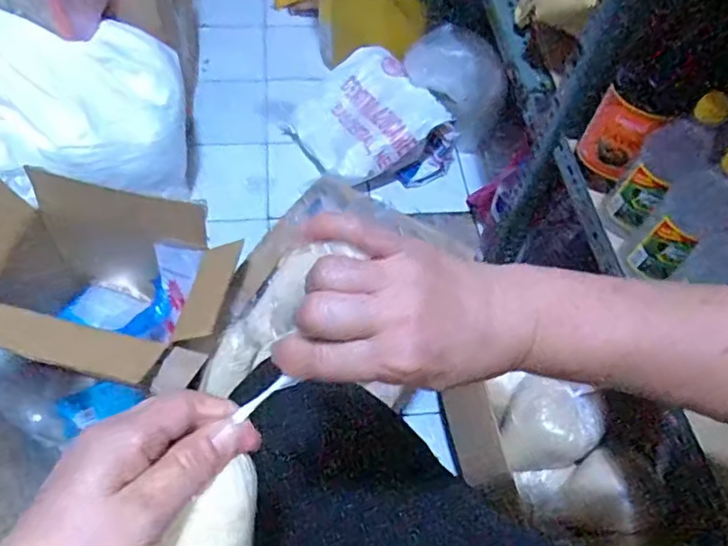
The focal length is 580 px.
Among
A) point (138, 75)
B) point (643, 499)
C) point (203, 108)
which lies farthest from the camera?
point (203, 108)

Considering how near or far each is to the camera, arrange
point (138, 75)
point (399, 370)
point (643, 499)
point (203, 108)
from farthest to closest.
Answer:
point (203, 108)
point (138, 75)
point (643, 499)
point (399, 370)

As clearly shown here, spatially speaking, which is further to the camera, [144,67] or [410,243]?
[144,67]

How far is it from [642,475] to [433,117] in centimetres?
67.9

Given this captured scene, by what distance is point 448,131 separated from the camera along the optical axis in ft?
3.601

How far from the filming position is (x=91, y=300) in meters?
0.908

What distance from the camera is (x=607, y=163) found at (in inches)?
25.00

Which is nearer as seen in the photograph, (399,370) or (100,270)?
(399,370)

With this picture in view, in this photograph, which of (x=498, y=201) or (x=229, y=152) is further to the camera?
(x=229, y=152)

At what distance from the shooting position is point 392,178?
1143 millimetres

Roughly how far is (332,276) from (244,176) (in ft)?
2.988

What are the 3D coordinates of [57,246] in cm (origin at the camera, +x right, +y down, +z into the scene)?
(-43.9, -3.8, 82.6)

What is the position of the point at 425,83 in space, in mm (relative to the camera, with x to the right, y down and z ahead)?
(117, -361, 1098)

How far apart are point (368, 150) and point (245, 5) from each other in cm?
60.2

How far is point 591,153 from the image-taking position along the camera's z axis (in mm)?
649

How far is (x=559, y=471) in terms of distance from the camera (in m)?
0.736

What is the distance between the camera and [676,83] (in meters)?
0.540

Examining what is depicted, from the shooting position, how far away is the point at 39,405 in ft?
2.668

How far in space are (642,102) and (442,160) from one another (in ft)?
1.939

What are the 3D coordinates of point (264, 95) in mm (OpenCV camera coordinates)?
(-221, -395, 1281)

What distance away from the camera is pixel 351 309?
10.42 inches

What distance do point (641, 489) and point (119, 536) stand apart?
638 mm

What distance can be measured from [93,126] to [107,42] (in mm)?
141
